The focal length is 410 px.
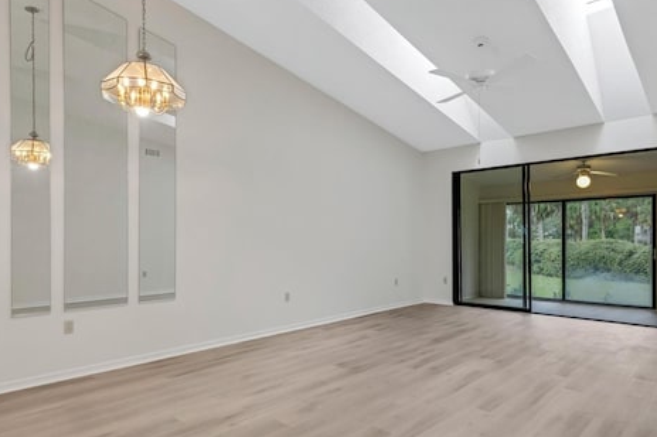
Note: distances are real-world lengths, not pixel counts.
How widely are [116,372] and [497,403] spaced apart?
10.8ft

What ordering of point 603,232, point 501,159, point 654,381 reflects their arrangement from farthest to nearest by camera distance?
point 603,232 > point 501,159 > point 654,381

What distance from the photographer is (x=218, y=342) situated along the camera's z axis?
15.3 ft

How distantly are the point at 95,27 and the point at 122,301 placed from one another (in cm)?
261

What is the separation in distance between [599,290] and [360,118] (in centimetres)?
622

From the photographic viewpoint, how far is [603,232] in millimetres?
8390

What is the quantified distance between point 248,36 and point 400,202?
3848 millimetres

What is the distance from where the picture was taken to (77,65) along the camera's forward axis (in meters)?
3.89

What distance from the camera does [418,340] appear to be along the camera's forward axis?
4.86 m

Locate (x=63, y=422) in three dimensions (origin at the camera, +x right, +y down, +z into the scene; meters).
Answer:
(-1.79, 1.38, 2.79)

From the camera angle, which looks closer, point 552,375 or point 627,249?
point 552,375

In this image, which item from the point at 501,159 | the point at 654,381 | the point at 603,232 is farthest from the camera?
the point at 603,232

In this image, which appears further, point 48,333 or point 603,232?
point 603,232

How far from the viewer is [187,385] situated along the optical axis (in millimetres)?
3433

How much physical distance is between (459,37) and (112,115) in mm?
3507

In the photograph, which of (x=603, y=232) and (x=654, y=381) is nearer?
(x=654, y=381)

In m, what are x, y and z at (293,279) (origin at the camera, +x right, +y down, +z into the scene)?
(-0.46, 0.83, 5.54)

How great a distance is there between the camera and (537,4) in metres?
3.56

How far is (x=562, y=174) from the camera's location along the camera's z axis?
802 centimetres

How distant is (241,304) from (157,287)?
1.04m

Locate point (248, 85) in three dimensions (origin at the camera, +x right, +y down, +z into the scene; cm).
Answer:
(-97, -162, 515)

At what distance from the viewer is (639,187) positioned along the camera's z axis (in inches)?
299

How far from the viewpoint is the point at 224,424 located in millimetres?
2680
